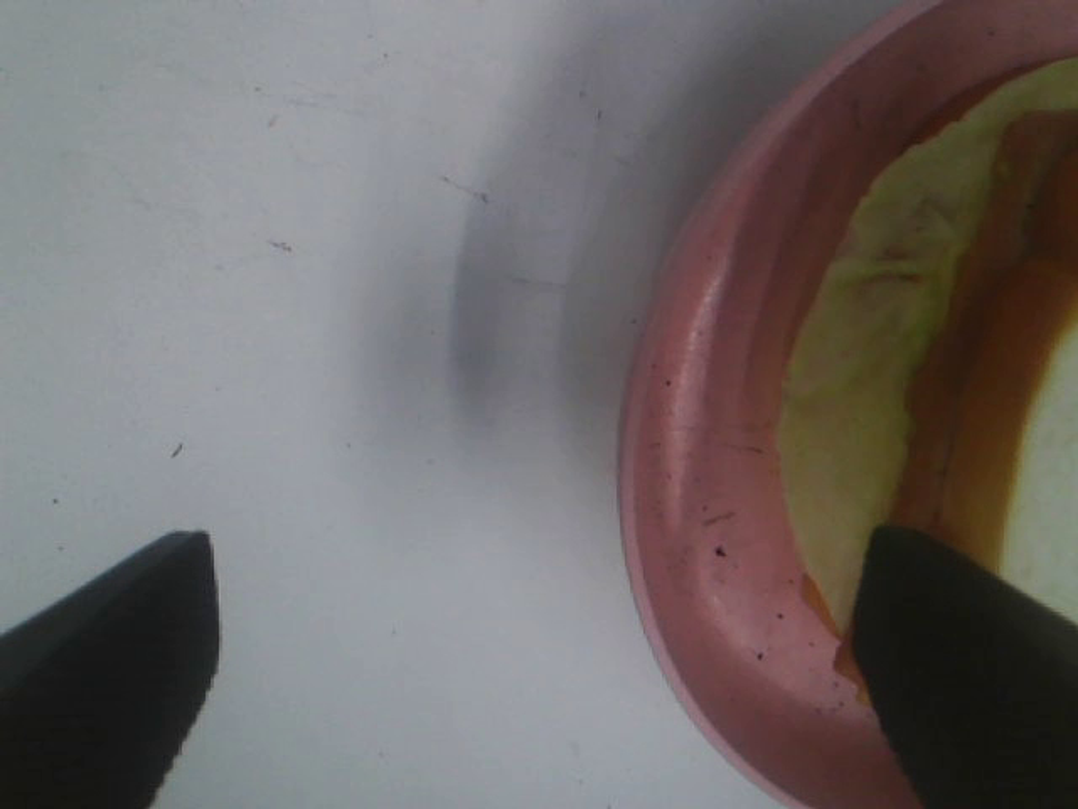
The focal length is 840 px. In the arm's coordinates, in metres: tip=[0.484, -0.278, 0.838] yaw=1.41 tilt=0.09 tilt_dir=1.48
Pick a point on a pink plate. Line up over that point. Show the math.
Pink plate: at (743, 649)
Spot straight below the gripper: (501, 382)
Error right in the picture ~ 0.062 m
Error up in the picture ~ -0.069 m
Picture right, in the arm's axes = (cos(yaw), sin(yaw)) = (cos(1.41), sin(1.41)) = (0.160, 0.987)
Picture up, in the arm's axes = (-sin(yaw), cos(yaw)) = (-0.987, 0.160)
Move = error right * picture right + error up * picture up = 0.062 * (0.160, 0.987) + (-0.069) * (-0.987, 0.160) = (0.078, 0.050) m
Goal = tip + move = (0.484, -0.278) + (0.078, 0.050) = (0.562, -0.228) m
Length of the move = sqrt(0.078**2 + 0.050**2) = 0.093 m
Lined up before moving (within 0.02 m)? 0.093 >= 0.02, so no
